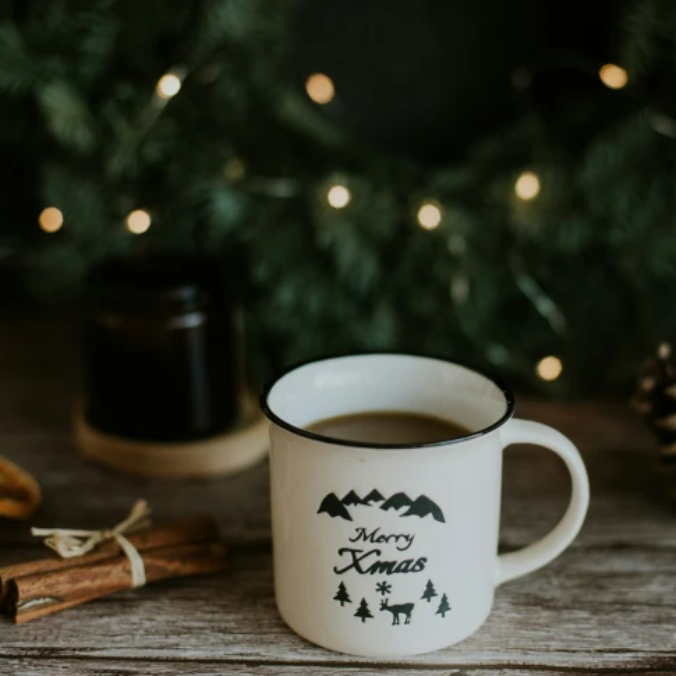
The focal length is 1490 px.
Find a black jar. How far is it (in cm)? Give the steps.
Location: (162, 349)
Edge pixels: (155, 255), (167, 441)
Size in the image = √((167 − 155)² + (441 − 255)²) = 186 px
Real size ≈ 7.7 cm
Distance = focal length × real size / size in the image = 1490 × 7.7 / 186 = 61.7 cm
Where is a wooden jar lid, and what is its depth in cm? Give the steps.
Location: (180, 453)
Edge pixels: (82, 452), (268, 446)
Size in the image = √((268 − 82)² + (452 − 446)²) = 186 px
Real size ≈ 7.8 cm
Distance = focal length × real size / size in the image = 1490 × 7.8 / 186 = 62.5 cm
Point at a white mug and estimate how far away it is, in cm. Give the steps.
Location: (397, 505)
Edge pixels: (381, 655), (414, 357)
Size in the image = √((414 − 381)² + (655 − 357)²) = 300 px
Real size ≈ 10.2 cm
Distance = focal length × real size / size in the image = 1490 × 10.2 / 300 = 50.7 cm
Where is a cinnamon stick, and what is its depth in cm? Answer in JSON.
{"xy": [106, 549], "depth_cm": 54.9}
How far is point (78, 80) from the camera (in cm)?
66.8
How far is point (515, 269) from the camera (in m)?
0.687
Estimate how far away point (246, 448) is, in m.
0.638
